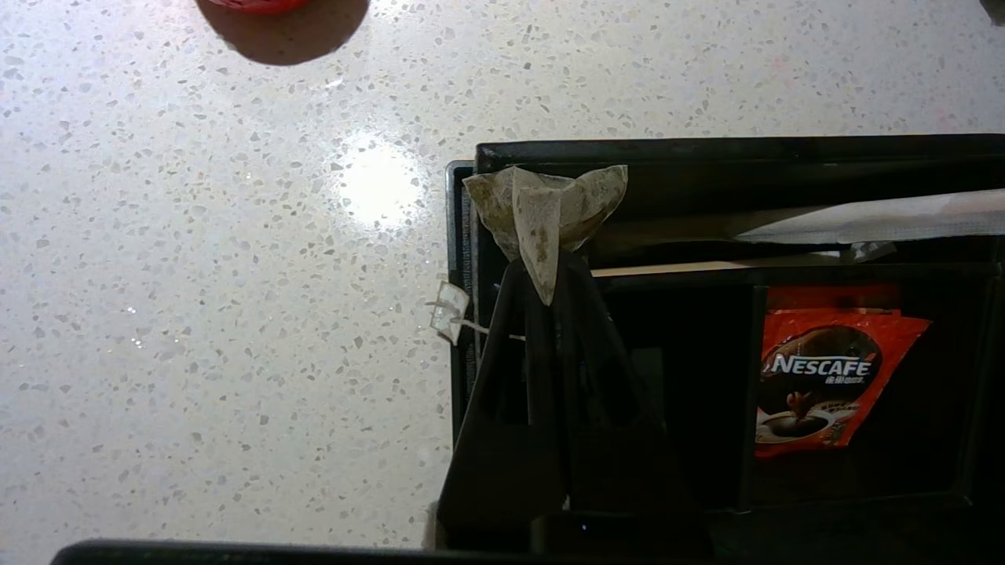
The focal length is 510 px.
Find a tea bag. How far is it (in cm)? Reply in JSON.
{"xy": [546, 212], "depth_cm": 11.7}
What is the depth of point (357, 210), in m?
0.219
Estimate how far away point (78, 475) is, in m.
0.206
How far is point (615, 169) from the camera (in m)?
0.130
